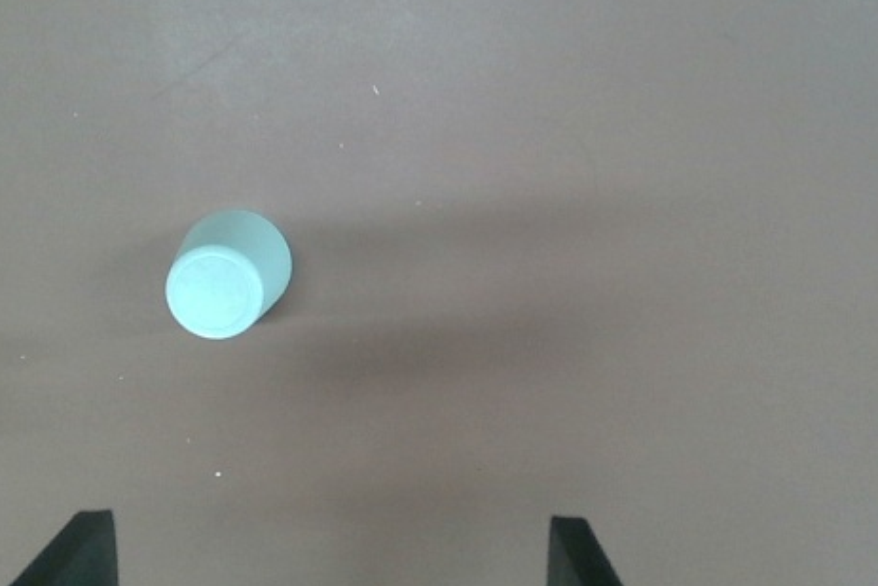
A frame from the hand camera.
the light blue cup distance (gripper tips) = 27.4 centimeters
